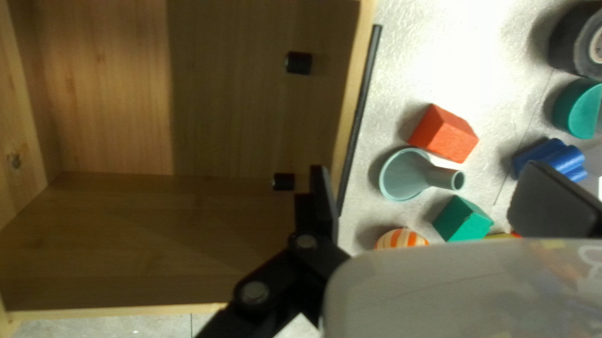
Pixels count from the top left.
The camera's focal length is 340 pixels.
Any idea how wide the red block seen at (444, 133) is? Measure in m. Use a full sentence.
A grasp on the red block seen at (444, 133) requires a jaw opening of about 0.048 m.
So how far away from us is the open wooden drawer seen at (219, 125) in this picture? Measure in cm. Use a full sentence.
The distance from the camera to the open wooden drawer seen at (219, 125) is 25.6 cm.
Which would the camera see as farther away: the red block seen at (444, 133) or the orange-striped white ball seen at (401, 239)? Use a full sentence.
From the camera's viewpoint, the farther of the red block seen at (444, 133) and the orange-striped white ball seen at (401, 239) is the orange-striped white ball.
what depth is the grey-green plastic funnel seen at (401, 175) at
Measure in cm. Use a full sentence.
The grey-green plastic funnel seen at (401, 175) appears at a camera distance of 30.7 cm.
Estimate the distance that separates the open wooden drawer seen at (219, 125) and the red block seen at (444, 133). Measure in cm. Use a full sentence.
The segment joining the open wooden drawer seen at (219, 125) and the red block seen at (444, 133) has a length of 17.7 cm.
